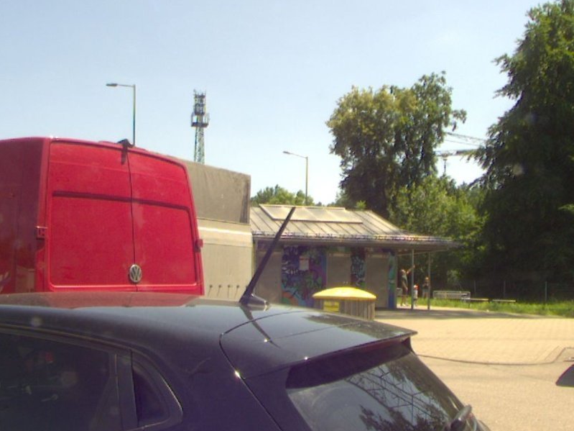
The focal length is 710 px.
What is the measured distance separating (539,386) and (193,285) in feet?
20.3

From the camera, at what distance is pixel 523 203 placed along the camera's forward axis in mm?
51031

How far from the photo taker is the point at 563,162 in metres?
51.4

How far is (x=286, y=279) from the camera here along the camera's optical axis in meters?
29.3

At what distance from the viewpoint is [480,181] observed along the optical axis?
5666cm

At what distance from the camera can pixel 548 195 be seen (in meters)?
49.7

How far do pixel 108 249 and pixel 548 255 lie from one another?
161 ft

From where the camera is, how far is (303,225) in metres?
29.9

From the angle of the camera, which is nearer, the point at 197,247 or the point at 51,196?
the point at 51,196

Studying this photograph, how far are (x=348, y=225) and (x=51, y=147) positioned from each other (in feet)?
86.1

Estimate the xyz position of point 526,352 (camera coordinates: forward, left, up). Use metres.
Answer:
(15.09, -5.08, -2.80)

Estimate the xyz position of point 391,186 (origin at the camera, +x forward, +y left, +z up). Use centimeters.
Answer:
(6468, -935, 240)

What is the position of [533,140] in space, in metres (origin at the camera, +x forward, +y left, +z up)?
(51.49, -17.35, 5.01)

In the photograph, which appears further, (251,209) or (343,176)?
(343,176)

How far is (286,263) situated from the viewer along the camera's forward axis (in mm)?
29431

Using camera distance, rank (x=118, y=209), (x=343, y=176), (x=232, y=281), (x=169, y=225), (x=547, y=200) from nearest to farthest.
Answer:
1. (x=118, y=209)
2. (x=169, y=225)
3. (x=232, y=281)
4. (x=547, y=200)
5. (x=343, y=176)

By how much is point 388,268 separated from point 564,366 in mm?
18022

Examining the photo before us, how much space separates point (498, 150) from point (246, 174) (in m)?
47.9

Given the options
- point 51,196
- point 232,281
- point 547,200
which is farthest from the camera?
point 547,200

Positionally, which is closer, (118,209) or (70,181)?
(70,181)

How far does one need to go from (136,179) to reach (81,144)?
0.54 meters

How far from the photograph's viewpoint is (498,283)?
57777 mm

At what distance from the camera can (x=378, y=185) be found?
215 feet
